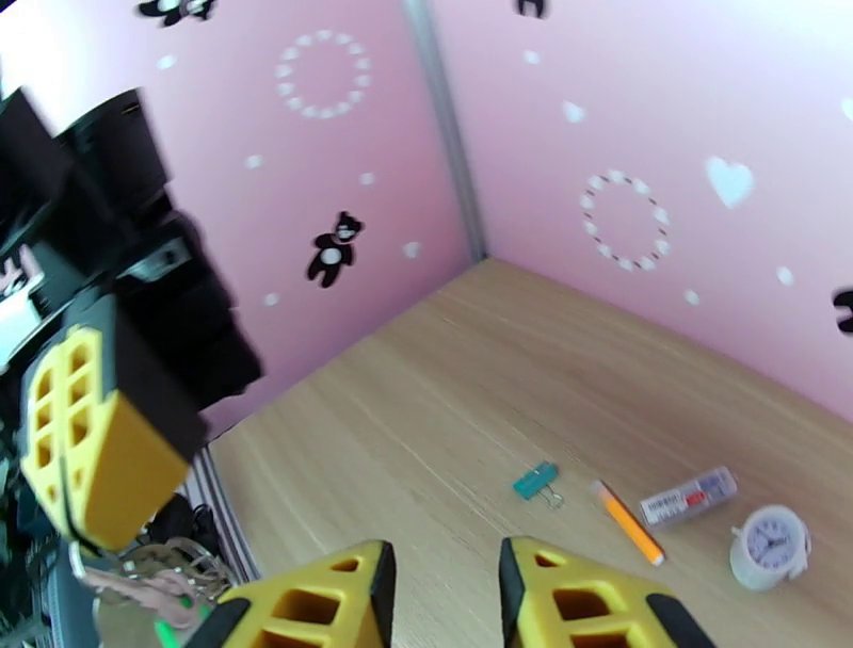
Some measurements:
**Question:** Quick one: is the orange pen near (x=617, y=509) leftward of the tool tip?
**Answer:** no

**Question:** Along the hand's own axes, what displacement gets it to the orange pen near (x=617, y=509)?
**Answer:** 197 millimetres to the right, then 296 millimetres down, then 252 millimetres forward

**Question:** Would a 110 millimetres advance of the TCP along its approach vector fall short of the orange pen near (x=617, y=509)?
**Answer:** yes

